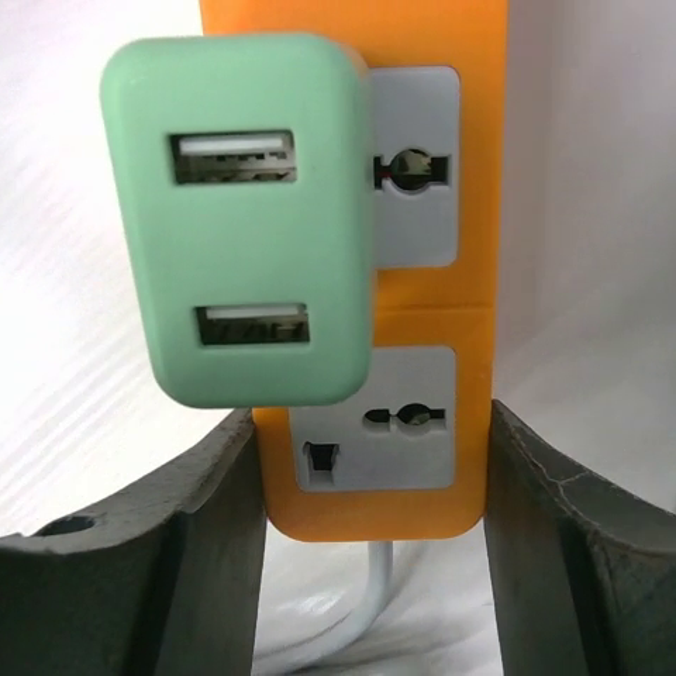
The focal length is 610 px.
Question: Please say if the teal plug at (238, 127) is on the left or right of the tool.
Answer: Left.

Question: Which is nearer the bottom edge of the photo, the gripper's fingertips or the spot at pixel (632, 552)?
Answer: The spot at pixel (632, 552).

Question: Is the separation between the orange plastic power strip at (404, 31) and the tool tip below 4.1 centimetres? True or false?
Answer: False.

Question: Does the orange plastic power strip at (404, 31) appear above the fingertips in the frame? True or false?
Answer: True.

